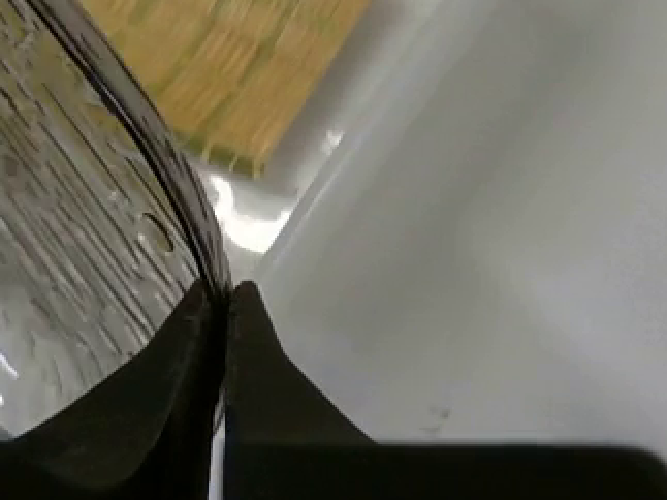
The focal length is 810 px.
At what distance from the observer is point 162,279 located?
170 mm

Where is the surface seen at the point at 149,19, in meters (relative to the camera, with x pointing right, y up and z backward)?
(-0.104, 0.130, -0.445)

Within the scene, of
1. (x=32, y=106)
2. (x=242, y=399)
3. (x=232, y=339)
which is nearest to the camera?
(x=242, y=399)

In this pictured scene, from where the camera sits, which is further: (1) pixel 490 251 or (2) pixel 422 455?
(1) pixel 490 251

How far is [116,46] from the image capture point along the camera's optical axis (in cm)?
44.8

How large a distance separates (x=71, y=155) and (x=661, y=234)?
13.25 inches

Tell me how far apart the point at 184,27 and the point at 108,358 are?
0.968 ft

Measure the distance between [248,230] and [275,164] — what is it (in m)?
0.04

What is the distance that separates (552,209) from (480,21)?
0.471 feet

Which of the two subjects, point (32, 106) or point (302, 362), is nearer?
point (32, 106)

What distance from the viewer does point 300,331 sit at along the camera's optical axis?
44.8 cm

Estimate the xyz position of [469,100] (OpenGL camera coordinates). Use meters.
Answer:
(0.073, 0.082, -0.444)

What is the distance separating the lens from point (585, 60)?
0.44 metres

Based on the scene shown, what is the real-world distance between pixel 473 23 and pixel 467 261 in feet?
0.50

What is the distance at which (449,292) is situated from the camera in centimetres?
43.7

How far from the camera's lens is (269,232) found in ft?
1.48

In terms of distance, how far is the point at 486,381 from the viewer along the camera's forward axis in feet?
1.41

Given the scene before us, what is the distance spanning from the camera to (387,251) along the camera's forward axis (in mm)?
445

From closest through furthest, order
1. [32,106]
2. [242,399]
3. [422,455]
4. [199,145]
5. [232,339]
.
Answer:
[422,455], [242,399], [232,339], [32,106], [199,145]

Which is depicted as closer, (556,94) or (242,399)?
(242,399)

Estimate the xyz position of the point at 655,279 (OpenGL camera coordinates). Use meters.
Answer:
(0.160, -0.014, -0.421)

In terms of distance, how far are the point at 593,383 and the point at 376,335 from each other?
4.33 inches

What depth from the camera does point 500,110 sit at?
44.1 cm
